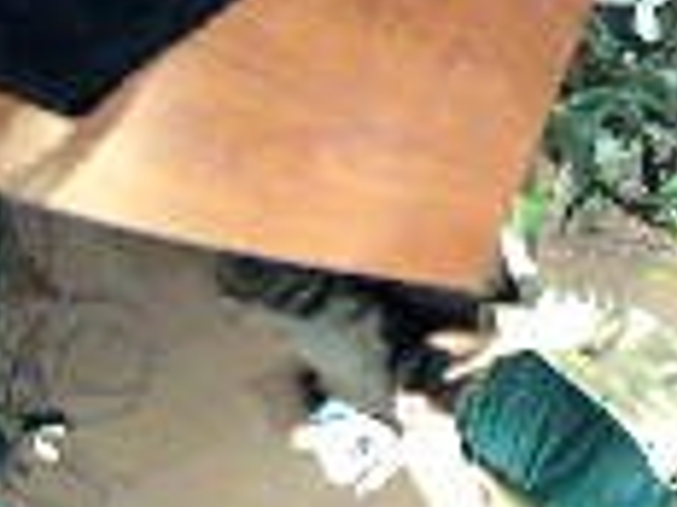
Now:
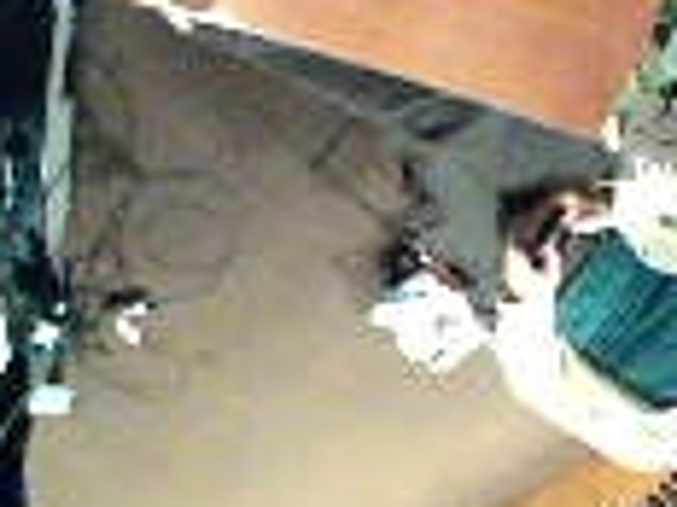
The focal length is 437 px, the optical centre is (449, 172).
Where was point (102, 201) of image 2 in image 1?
[20, 320]
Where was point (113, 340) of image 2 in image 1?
[35, 461]
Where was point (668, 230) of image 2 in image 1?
[571, 344]
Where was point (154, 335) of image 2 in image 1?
[74, 456]
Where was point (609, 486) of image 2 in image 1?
out of view
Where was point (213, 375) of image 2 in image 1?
[133, 499]
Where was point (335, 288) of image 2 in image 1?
[253, 411]
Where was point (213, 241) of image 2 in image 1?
[129, 365]
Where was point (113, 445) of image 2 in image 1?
out of view
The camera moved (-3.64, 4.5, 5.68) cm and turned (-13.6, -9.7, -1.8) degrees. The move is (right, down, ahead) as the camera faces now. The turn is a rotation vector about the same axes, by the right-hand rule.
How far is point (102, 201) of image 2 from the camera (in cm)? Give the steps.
Match in image 1: (20, 320)
Lens distortion: too large to triangulate
Depth by eye ≈ 84.9 cm
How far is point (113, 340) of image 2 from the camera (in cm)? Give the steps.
Match in image 1: (35, 461)
Lens distortion: too large to triangulate
Depth by eye ≈ 99.9 cm
